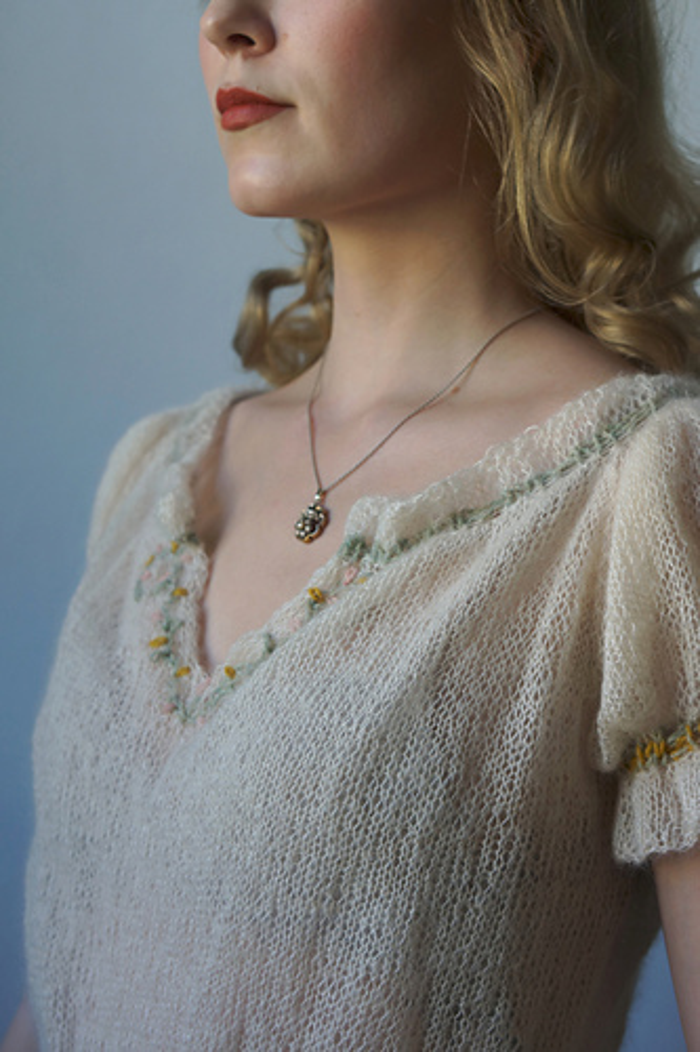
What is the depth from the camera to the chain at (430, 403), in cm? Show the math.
Opposite edges: (312, 499), (538, 309)
Real size across the view ≈ 13.2 cm
Size in the image = √((538 - 312)² + (499 - 309)²) = 295 px
Focal length ≈ 2190 px
Depth = focal length × real size / size in the image = 2190 × 13.2 / 295 = 98.0 cm
